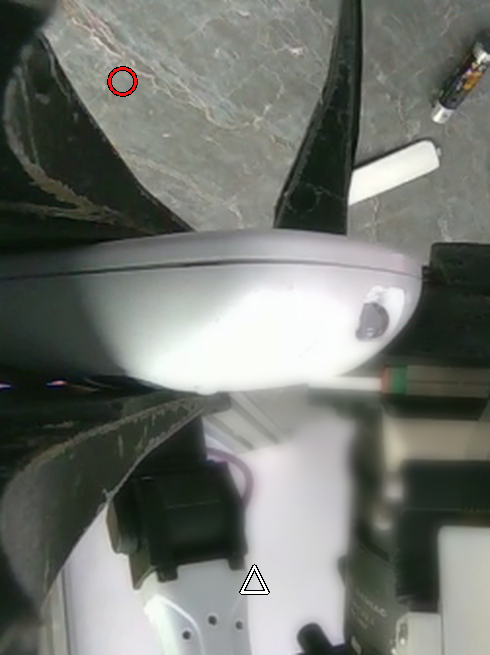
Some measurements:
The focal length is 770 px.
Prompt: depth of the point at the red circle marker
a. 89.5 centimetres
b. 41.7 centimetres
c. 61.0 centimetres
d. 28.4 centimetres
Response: d. 28.4 centimetres

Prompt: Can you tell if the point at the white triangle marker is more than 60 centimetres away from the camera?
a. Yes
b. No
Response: a. Yes

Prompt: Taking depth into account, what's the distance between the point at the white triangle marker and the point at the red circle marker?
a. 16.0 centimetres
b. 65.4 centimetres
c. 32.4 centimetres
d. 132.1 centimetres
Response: b. 65.4 centimetres

